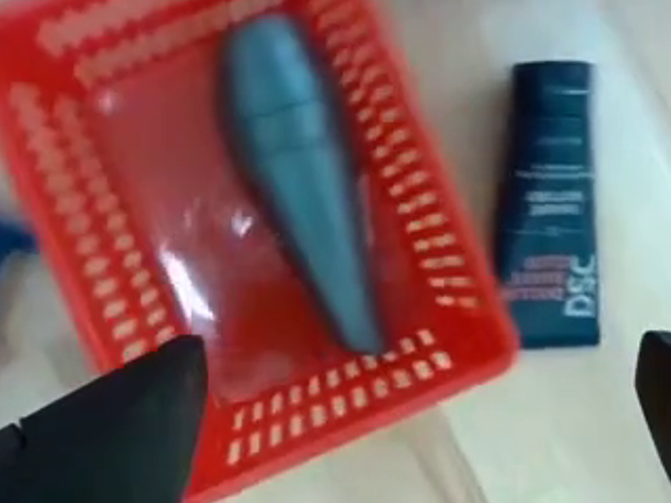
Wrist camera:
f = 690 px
Q: The grey bottle less wide than 67 mm? True or false?
A: true
Q: I'm curious how long the grey bottle is. Reply in plain English.
A: Somewhere around 101 mm.
